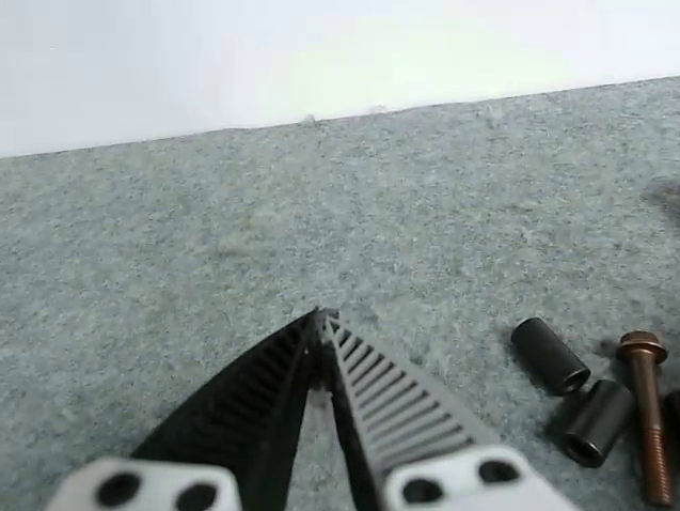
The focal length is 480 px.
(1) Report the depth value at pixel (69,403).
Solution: 245 mm
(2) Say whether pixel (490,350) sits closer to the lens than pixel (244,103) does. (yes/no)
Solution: yes
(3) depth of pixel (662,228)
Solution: 289 mm
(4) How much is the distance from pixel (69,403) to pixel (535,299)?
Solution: 247 mm
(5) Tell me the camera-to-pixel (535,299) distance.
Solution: 259 mm
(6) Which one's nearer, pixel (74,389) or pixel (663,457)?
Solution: pixel (663,457)
